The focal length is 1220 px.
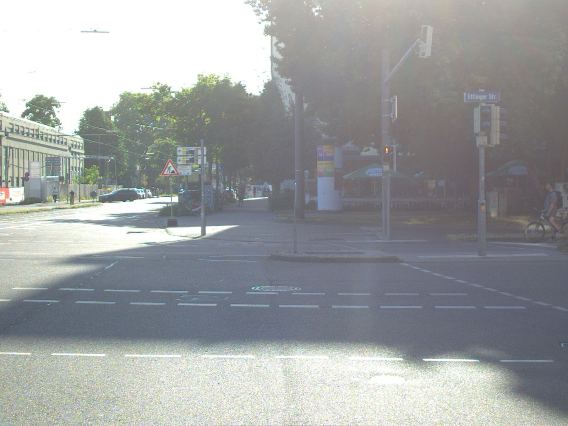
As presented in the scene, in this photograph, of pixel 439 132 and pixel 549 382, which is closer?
pixel 549 382

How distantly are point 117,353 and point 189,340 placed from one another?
3.82 ft

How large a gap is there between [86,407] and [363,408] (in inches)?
79.7

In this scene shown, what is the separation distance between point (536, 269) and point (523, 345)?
32.9 ft

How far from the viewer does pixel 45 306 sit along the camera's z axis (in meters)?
16.0

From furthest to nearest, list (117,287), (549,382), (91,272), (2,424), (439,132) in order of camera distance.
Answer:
1. (439,132)
2. (91,272)
3. (117,287)
4. (549,382)
5. (2,424)

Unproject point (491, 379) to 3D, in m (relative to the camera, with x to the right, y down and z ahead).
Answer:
(1.78, 1.42, 10.44)

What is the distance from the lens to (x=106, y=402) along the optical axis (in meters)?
9.18

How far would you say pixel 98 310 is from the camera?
15577mm

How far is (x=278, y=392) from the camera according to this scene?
953cm

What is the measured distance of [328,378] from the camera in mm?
10288

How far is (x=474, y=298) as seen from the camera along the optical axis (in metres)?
17.7

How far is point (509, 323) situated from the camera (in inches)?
582

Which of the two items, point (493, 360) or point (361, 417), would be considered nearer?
point (361, 417)

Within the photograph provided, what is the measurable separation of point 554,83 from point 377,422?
36054mm

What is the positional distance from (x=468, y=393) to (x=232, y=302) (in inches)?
295

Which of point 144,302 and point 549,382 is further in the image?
point 144,302

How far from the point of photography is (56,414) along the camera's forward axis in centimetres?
850

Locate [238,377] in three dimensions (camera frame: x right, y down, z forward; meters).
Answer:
(-0.39, 1.39, 10.33)

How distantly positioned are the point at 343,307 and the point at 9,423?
28.3 feet

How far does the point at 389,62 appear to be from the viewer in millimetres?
45674

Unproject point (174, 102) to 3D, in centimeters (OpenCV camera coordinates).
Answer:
(-678, -686, 7563)

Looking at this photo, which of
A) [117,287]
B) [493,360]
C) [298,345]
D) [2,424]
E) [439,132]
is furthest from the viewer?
[439,132]
